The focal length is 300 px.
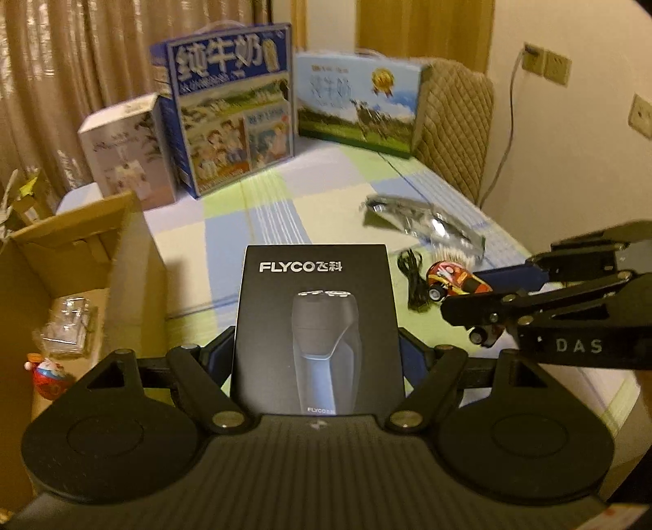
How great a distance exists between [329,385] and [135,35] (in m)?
1.545

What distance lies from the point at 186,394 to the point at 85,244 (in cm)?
34.7

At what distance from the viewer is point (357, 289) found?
14.9 cm

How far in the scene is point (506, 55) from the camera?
2.182 feet

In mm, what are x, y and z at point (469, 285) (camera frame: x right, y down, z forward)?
(93, 17, 172)

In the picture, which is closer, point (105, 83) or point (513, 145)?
point (513, 145)

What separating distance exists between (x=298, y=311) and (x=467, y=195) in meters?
1.023

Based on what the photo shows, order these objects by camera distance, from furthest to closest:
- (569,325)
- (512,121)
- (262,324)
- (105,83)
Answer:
(105,83)
(512,121)
(262,324)
(569,325)

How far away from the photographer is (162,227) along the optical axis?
0.447 m

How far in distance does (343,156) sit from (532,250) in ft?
2.415

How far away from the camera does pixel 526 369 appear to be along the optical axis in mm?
74

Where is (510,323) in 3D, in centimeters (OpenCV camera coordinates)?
(9.3, 3.2, 12.4)

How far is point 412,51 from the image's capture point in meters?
0.657

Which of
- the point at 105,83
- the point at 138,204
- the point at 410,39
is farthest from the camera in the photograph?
the point at 105,83

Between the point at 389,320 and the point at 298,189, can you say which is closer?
the point at 389,320

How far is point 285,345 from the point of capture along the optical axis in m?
0.132

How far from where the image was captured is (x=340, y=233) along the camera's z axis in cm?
43.5

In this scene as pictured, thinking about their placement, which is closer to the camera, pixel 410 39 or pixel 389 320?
pixel 389 320

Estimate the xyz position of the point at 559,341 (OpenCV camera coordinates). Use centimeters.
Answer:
(9.1, 3.2, 8.5)

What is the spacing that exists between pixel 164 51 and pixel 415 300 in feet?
1.549

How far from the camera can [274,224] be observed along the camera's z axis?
45.0cm

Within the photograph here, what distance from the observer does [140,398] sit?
6.1 centimetres

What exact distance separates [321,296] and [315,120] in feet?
1.963
